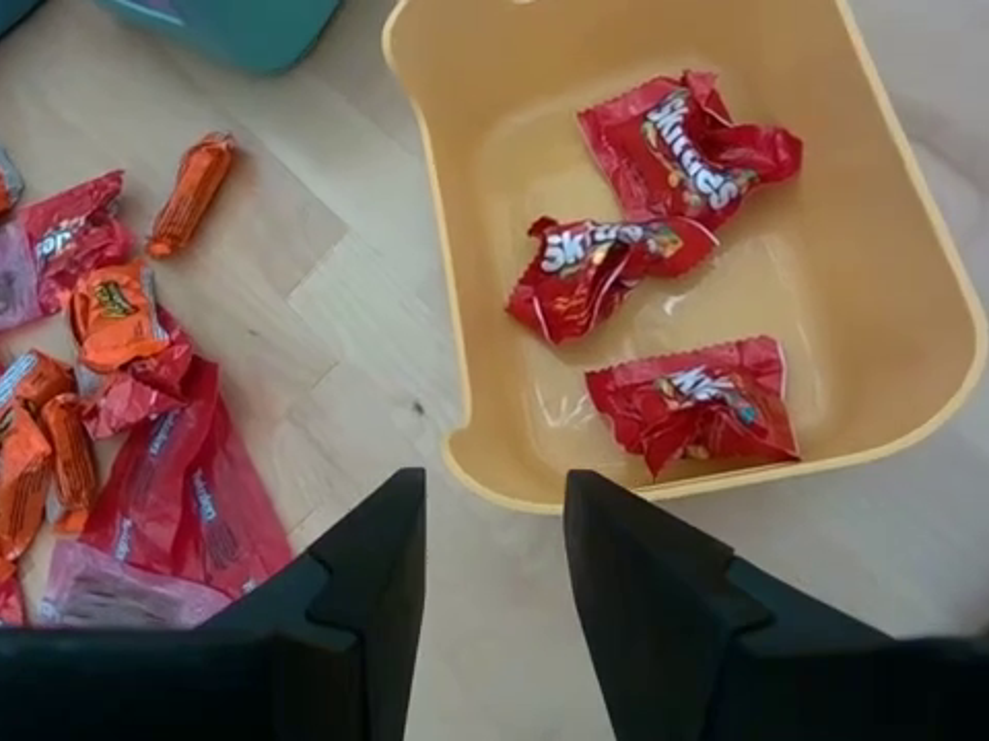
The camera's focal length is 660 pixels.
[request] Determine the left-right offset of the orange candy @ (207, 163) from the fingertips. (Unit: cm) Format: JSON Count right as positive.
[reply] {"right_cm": -13.1}
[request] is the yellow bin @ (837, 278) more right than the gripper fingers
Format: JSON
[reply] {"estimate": true}
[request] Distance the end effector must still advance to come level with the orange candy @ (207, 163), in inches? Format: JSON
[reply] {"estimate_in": 10.4}
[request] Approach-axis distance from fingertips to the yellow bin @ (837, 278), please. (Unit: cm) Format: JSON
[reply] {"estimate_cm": 13.0}
